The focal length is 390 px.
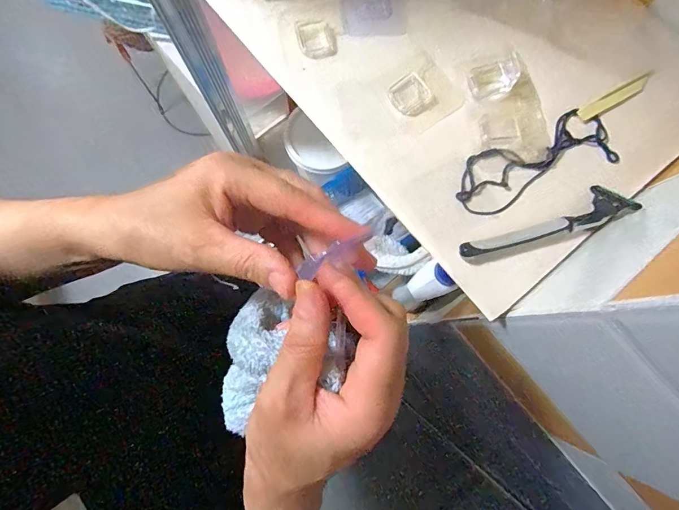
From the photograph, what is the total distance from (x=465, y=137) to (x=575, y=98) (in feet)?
0.317

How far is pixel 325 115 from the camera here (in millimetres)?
313

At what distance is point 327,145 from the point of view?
2.088 feet

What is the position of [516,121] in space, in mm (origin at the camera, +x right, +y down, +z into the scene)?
(141, -106, 307)

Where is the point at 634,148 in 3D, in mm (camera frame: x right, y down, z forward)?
(233, -84, 305)

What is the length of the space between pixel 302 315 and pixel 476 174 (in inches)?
7.55

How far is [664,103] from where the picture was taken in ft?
1.023

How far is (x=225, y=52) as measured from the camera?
0.613 metres

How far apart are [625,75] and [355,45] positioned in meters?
0.222

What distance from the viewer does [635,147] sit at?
1.002 ft

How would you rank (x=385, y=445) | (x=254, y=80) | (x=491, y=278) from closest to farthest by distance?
(x=491, y=278)
(x=254, y=80)
(x=385, y=445)

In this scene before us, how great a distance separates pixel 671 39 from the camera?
1.040ft

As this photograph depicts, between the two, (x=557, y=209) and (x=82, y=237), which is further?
(x=557, y=209)

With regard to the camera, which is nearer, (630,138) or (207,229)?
(207,229)

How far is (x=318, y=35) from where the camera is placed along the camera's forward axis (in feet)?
1.063

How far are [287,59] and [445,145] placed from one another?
0.148 metres

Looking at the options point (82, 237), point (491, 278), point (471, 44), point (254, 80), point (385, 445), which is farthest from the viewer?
point (385, 445)

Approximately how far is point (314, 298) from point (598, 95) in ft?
0.972

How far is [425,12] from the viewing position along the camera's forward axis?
1.066 ft

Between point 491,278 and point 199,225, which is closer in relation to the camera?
point 199,225

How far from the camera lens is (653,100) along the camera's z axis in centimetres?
31.2

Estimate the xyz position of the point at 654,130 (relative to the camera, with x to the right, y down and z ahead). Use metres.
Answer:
(0.251, -0.099, 0.308)

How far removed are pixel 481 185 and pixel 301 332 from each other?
193 mm
